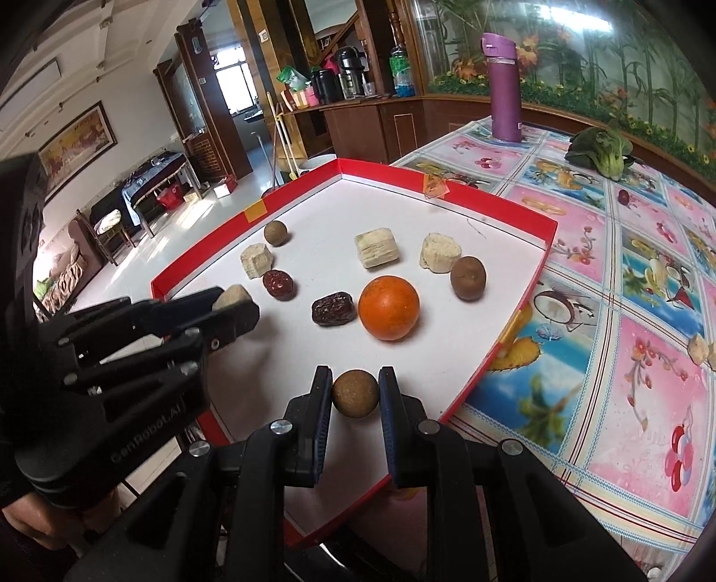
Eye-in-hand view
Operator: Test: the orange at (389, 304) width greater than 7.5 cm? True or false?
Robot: False
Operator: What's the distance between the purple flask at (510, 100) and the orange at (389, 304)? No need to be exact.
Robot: 50 cm
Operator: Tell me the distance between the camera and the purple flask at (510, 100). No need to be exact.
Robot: 34 cm
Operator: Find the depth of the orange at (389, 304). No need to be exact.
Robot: 14 cm
